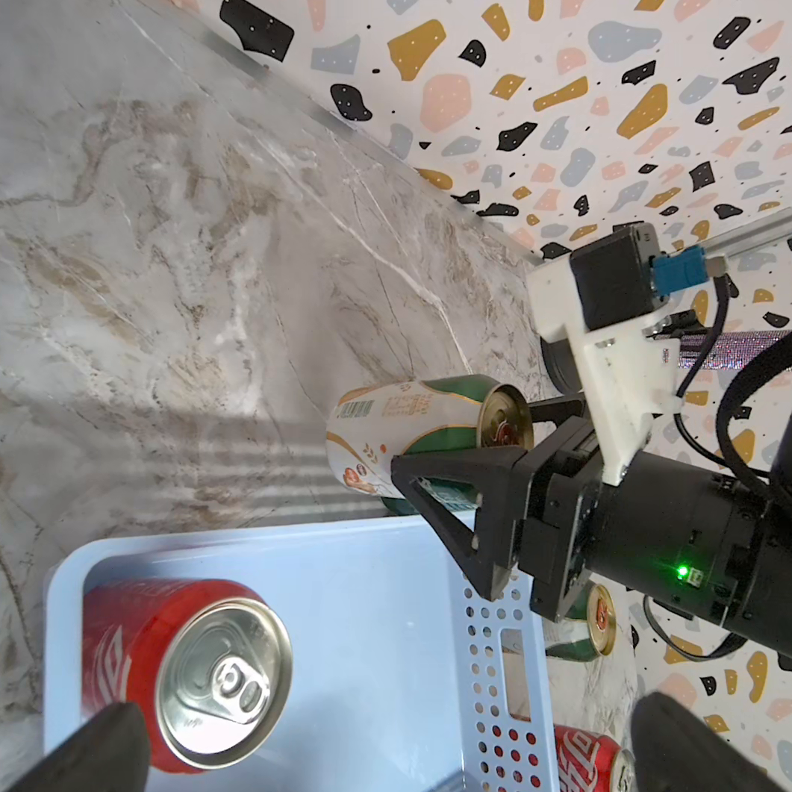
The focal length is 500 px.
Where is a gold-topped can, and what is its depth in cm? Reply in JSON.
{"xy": [463, 411], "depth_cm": 24.2}
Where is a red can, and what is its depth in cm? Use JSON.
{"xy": [184, 645], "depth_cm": 17.6}
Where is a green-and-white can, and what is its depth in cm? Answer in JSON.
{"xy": [583, 635], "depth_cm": 39.5}
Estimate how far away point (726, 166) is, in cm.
57.7
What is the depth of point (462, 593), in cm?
43.8
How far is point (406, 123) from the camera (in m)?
0.469
